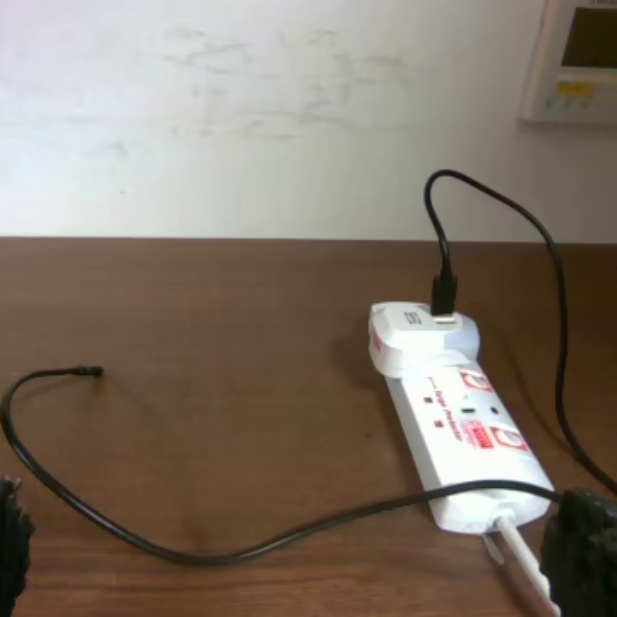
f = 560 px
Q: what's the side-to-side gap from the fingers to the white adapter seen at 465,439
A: 9.9 cm to the right
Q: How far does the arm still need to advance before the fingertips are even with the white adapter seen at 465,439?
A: 18.8 cm
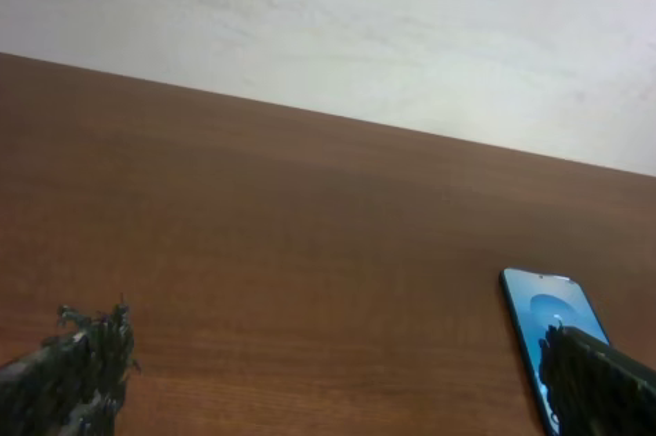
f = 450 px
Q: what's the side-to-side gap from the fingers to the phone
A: 17.3 cm to the right
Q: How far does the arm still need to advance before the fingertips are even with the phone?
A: 23.0 cm
